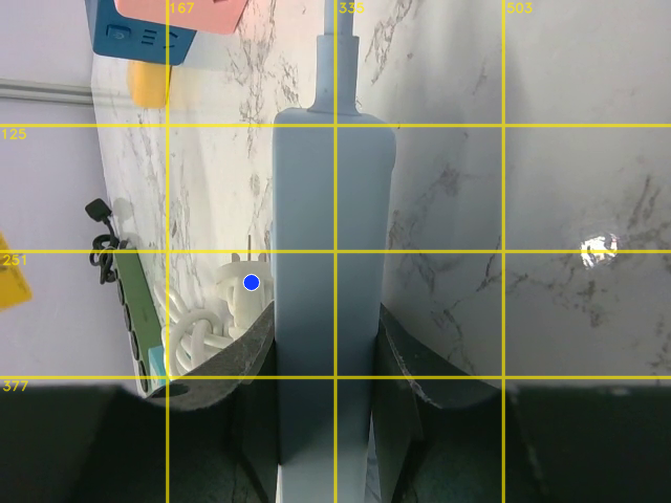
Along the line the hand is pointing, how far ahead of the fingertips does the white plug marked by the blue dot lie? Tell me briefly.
Something like 0.031 meters.
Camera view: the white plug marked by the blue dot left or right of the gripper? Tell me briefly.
Easy: left.
